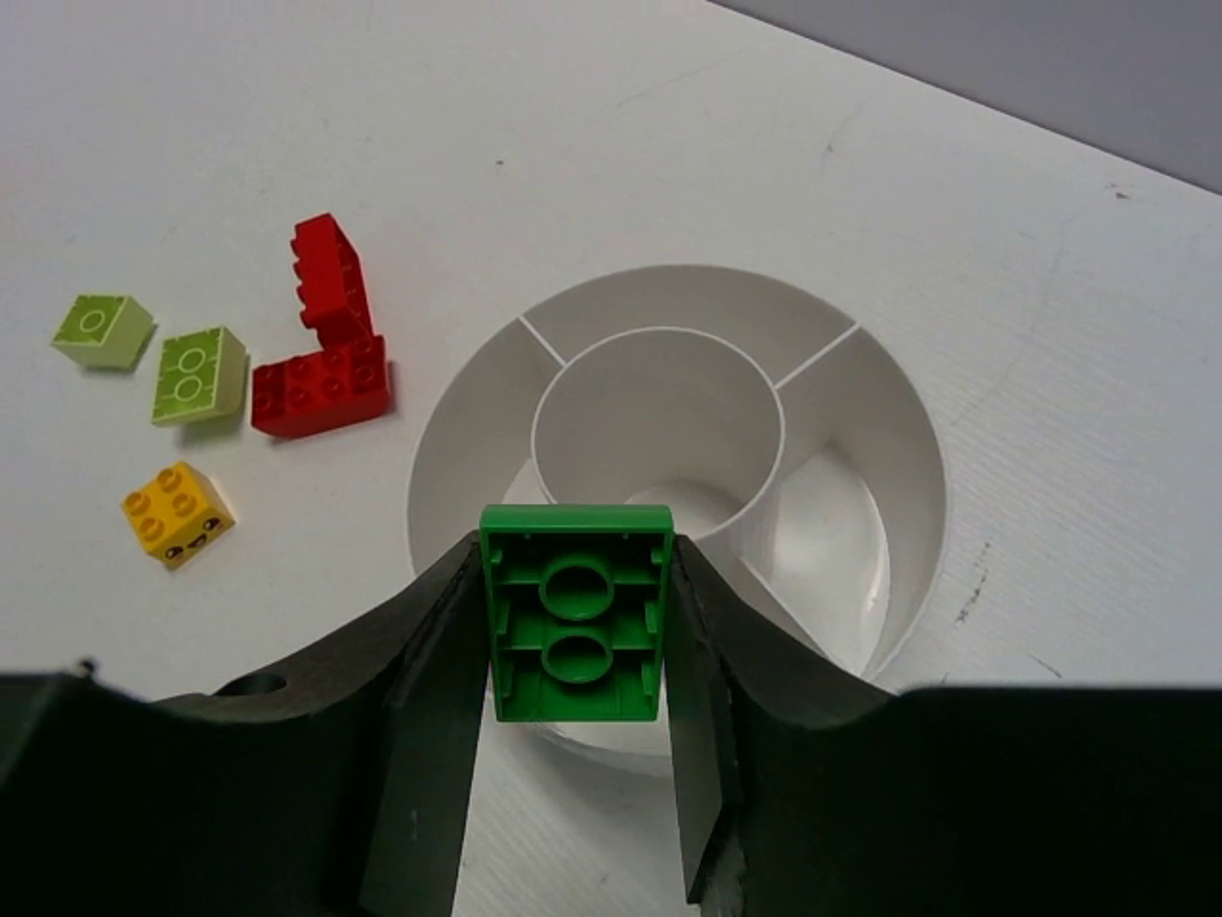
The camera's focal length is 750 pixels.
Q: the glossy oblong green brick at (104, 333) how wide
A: About 1.5 inches, judging by the image.
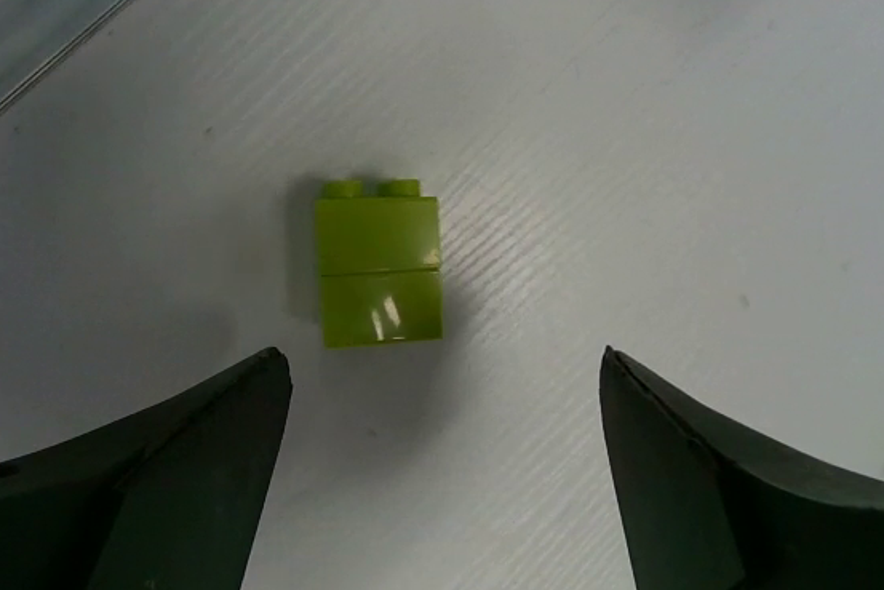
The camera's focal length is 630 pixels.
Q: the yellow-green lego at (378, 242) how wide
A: About 1.3 inches, judging by the image.
